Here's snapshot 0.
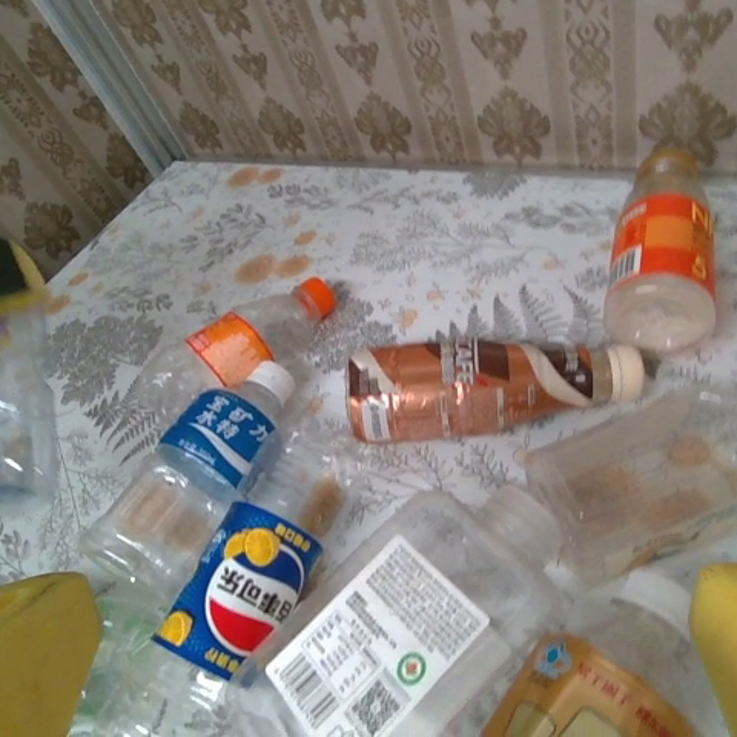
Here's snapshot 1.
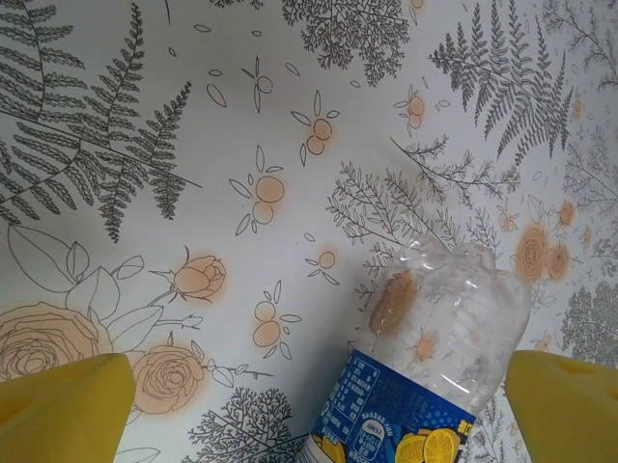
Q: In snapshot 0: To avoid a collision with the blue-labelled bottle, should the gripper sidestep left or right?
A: right
